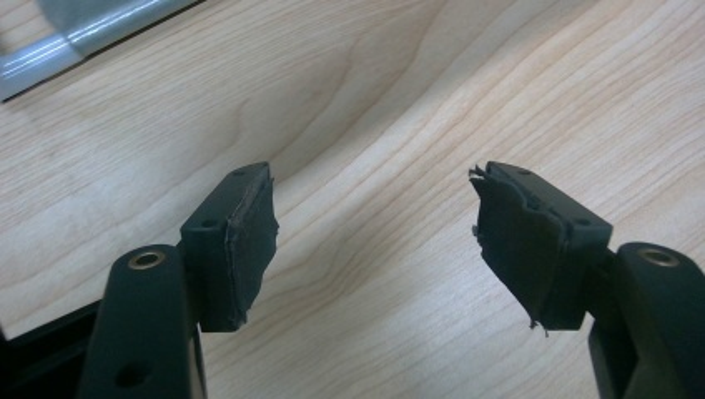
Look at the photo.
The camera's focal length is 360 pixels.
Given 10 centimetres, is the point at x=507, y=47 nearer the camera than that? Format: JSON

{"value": false}

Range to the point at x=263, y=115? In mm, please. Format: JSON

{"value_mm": 143}

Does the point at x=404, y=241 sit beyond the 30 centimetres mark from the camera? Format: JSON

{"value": false}

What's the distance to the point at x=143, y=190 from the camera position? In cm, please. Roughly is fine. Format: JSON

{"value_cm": 14}

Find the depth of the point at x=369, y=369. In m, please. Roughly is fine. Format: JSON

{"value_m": 0.13}

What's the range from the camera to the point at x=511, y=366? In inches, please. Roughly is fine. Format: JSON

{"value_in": 5}

